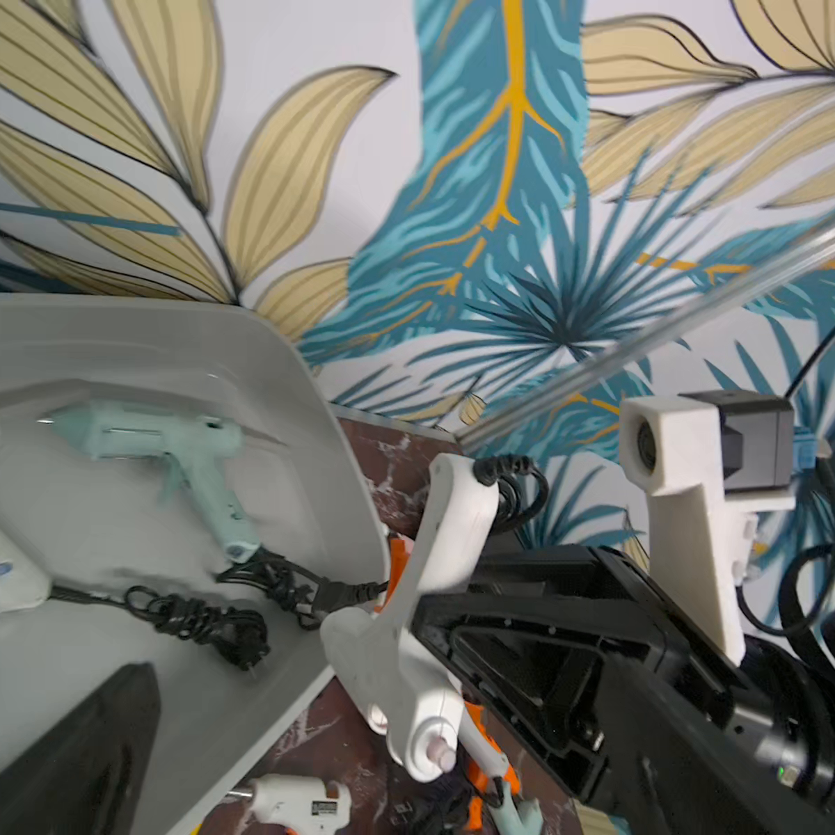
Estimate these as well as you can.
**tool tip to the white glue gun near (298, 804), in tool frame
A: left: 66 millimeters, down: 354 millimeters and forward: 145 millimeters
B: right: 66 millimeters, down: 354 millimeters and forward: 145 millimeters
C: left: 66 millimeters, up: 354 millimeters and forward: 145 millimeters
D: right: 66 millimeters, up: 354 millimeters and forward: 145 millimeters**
A: left: 66 millimeters, down: 354 millimeters and forward: 145 millimeters

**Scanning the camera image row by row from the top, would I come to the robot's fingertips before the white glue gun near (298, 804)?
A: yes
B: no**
A: yes

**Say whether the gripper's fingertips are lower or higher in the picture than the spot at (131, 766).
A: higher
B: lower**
A: higher

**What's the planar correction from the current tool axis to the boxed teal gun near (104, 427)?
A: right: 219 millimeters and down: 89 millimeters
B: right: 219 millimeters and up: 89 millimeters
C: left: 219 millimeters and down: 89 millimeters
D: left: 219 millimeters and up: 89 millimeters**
C: left: 219 millimeters and down: 89 millimeters

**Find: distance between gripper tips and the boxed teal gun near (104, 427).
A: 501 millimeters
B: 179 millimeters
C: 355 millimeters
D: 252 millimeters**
C: 355 millimeters

